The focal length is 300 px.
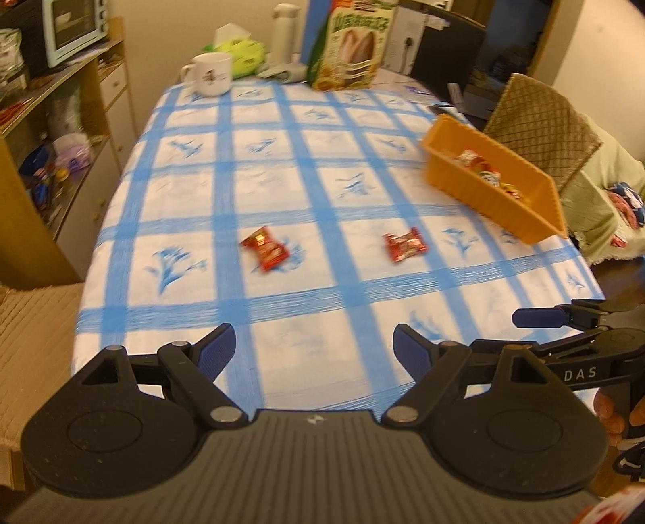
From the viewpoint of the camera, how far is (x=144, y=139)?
41.7cm

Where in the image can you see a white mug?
(210, 74)

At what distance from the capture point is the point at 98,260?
0.268m

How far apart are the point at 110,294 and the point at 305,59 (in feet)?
2.409

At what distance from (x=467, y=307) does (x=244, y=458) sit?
319 mm

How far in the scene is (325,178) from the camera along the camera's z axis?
0.405 meters

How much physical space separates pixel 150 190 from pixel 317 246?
0.229 meters

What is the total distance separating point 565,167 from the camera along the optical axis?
70.3cm

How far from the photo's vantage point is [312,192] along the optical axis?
0.382 m

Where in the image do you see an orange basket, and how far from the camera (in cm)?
(489, 198), 38.5 cm

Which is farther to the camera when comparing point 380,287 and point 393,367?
point 380,287

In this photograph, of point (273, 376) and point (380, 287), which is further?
point (380, 287)

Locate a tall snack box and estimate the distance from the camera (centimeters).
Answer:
(350, 53), 56.6 centimeters

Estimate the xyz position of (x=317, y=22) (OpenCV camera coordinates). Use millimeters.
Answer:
(7, -559, 566)

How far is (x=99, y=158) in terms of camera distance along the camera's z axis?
875 mm

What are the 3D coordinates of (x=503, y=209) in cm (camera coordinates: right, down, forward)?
(28.4, -6.9, 38.5)

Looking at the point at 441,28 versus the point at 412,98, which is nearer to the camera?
the point at 412,98

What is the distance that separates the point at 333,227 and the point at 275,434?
0.995ft

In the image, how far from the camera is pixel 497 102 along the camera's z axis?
276.2cm

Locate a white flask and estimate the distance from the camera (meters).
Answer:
(284, 32), 0.655 meters

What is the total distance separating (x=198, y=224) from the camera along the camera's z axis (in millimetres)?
321
